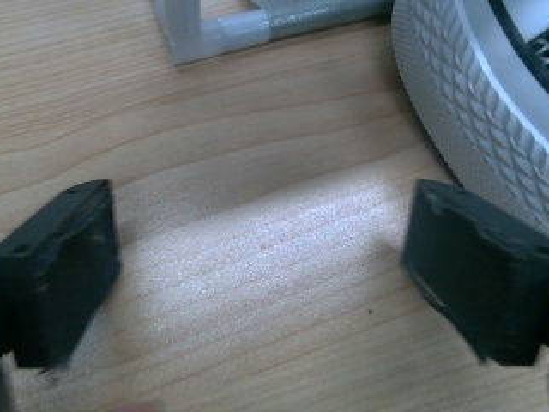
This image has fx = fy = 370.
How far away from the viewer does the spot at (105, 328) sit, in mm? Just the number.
88

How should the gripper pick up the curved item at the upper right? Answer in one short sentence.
Move over to it first, then close the fingers gently around its edge.

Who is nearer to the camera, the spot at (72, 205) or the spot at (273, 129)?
spot at (72, 205)

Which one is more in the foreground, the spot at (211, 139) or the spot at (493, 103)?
spot at (493, 103)

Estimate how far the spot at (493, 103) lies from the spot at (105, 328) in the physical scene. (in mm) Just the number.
109

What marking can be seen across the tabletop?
Wavy wood grain lines

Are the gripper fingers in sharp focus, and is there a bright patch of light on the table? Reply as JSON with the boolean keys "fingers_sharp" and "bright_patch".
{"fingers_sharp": false, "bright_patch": true}

